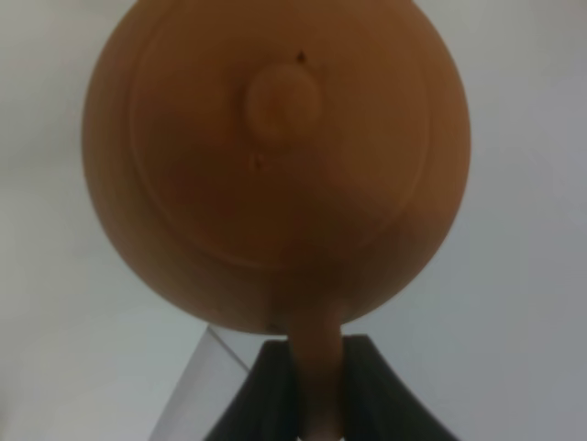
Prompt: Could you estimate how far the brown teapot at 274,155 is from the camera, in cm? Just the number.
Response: 13.3

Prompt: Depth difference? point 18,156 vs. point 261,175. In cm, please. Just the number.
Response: 5.8

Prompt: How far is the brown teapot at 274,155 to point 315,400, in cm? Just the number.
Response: 5.8

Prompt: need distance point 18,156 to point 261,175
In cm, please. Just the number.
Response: 10.4

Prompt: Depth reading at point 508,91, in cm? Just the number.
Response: 28.9

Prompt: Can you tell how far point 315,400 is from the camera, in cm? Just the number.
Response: 10.3

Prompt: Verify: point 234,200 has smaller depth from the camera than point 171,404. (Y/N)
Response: Y

